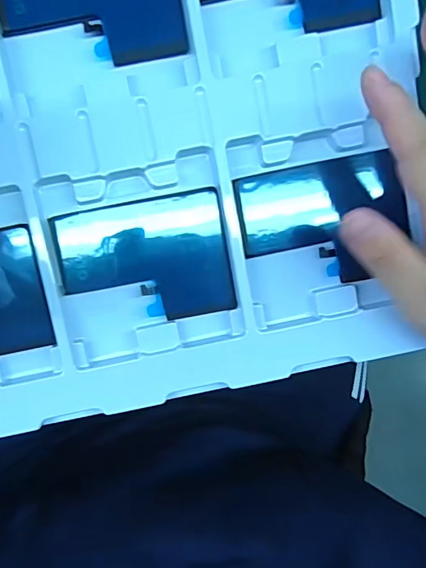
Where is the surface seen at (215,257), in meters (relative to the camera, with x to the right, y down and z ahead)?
(0.000, -0.013, 0.248)

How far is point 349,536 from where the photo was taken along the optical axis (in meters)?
0.215

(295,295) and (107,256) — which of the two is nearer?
(107,256)

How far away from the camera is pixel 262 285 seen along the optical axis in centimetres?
25.8

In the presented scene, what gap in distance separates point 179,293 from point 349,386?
31.2cm

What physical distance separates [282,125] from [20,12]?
14.2cm

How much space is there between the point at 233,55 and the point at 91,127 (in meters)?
0.081

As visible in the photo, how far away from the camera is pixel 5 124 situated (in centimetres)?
22.2

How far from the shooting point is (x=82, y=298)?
0.789ft

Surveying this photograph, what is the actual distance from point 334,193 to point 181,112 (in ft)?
0.360

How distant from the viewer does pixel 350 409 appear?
1.571ft

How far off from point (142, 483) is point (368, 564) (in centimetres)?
12.1

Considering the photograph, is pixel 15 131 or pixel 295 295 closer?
pixel 15 131

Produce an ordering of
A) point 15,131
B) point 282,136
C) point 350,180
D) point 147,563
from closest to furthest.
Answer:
point 147,563
point 15,131
point 282,136
point 350,180

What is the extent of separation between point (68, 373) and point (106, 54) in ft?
0.542

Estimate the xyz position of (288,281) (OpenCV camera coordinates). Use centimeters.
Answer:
(4.1, 0.0, 26.1)

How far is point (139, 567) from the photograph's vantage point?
0.639 feet

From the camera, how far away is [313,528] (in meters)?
0.218

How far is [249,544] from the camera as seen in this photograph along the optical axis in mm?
210

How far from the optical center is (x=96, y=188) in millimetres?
235

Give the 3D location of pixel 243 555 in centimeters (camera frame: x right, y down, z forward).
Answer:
(1.5, 13.0, 20.4)

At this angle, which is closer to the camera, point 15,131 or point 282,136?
point 15,131

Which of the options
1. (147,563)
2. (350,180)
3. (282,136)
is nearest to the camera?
(147,563)
